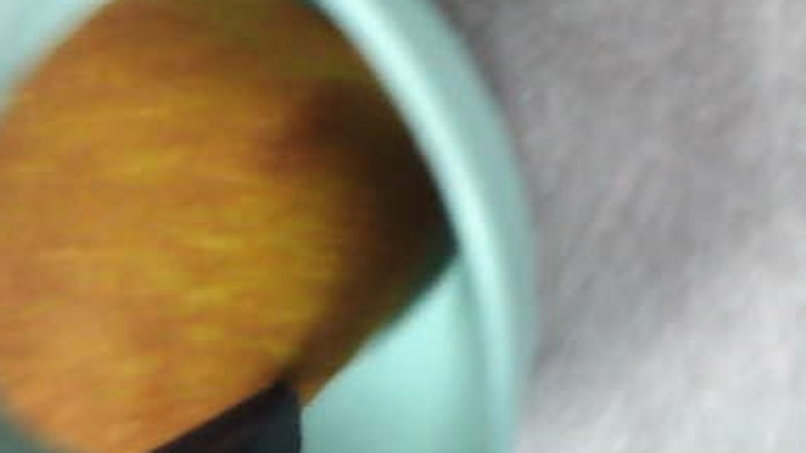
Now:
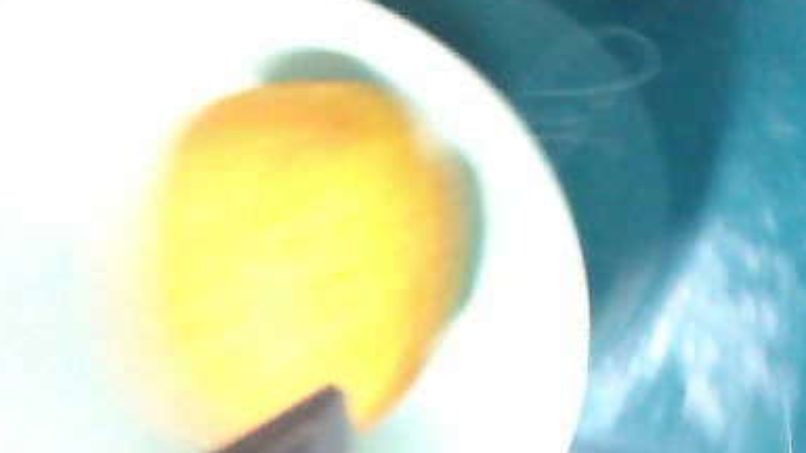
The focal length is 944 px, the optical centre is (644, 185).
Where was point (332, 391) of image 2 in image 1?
on the gripper
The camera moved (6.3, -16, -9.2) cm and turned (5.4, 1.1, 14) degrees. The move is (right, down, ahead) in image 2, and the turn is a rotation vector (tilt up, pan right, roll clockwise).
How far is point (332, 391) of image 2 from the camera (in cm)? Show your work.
Match in image 1: it moves with the camera, so can't triangulate
Estimated depth ≈ 12.0 cm
